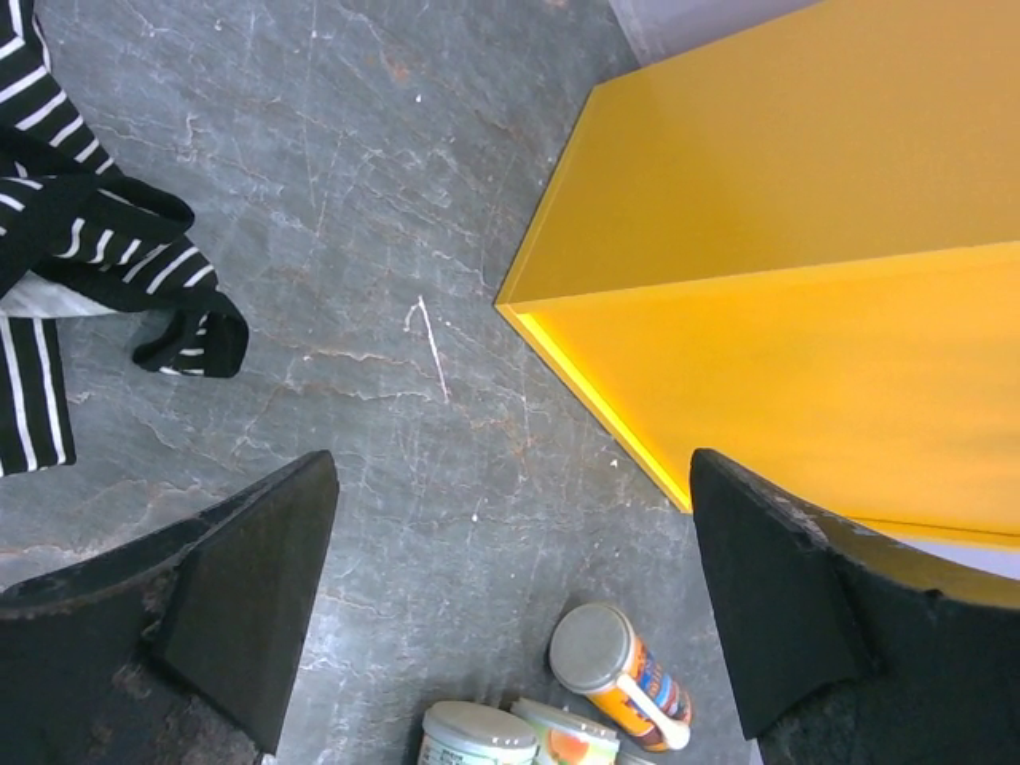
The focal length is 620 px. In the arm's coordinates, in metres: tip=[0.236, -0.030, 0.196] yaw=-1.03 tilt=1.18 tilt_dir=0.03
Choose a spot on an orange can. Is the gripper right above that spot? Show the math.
Orange can: at (600, 657)
Spot straight below the gripper: (178, 444)
Offset right in the image: about 0.269 m
Offset up in the image: about -0.160 m
Image right, in the arm's axes = (cos(yaw), sin(yaw)) = (cos(-1.03), sin(-1.03)) = (0.515, -0.857)
Image up, in the arm's axes = (-sin(yaw), cos(yaw)) = (0.857, 0.515)
Move = offset right * image right + offset up * image up = 0.269 * (0.515, -0.857) + (-0.160) * (0.857, 0.515) = (0.001, -0.313) m
Target = tip + move = (0.236, -0.030) + (0.001, -0.313) = (0.237, -0.343) m
Length of the move = sqrt(0.001^2 + (-0.313)^2) = 0.313 m
Lined up (within 0.02 m)? 0.313 >= 0.02, so no
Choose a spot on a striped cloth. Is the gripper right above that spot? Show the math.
Striped cloth: at (93, 243)
Spot straight below the gripper: (178, 444)
Offset right in the image: about -0.045 m
Offset up in the image: about 0.073 m
Image right, in the arm's axes = (cos(yaw), sin(yaw)) = (cos(-1.03), sin(-1.03)) = (0.515, -0.857)
Image up, in the arm's axes = (-sin(yaw), cos(yaw)) = (0.857, 0.515)
Move = offset right * image right + offset up * image up = -0.045 * (0.515, -0.857) + 0.073 * (0.857, 0.515) = (0.039, 0.076) m
Target = tip + move = (0.236, -0.030) + (0.039, 0.076) = (0.275, 0.046) m
Length of the move = sqrt(0.039^2 + 0.076^2) = 0.085 m
Lined up (within 0.02 m)? 0.085 >= 0.02, so no
